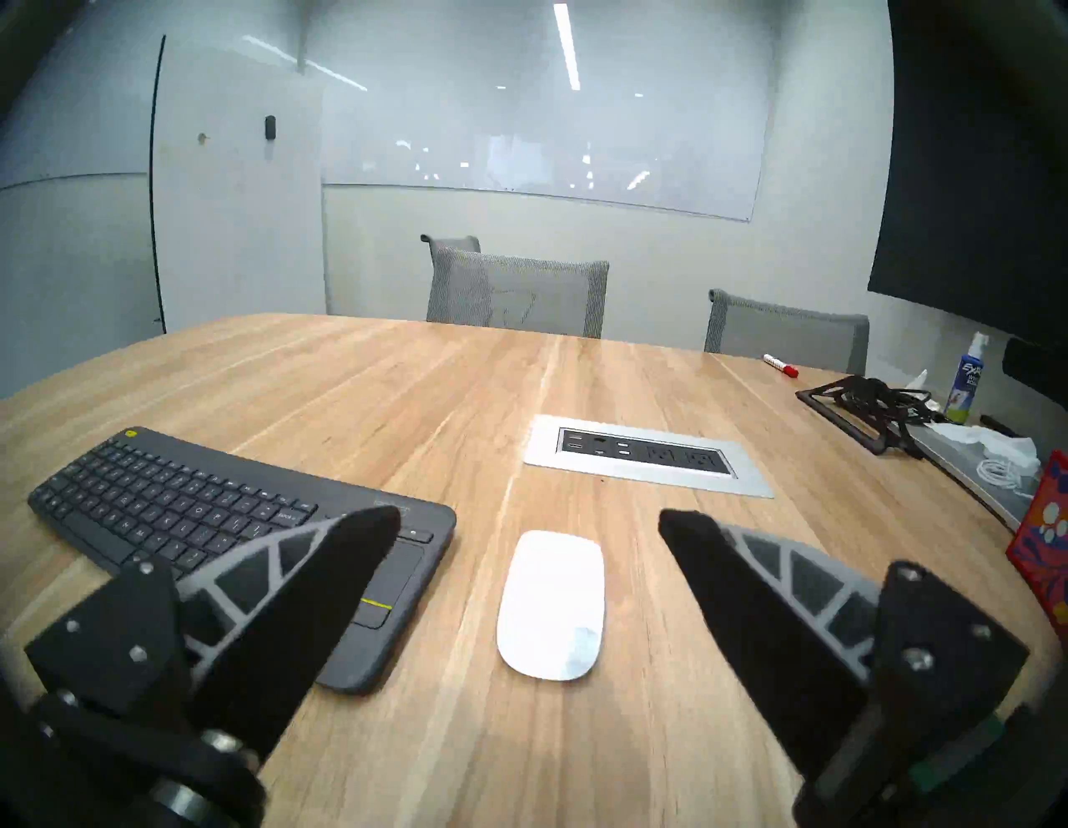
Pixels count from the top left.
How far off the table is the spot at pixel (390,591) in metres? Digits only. 0.016
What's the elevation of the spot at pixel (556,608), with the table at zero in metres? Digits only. 0.000
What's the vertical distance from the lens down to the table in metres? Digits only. 0.200
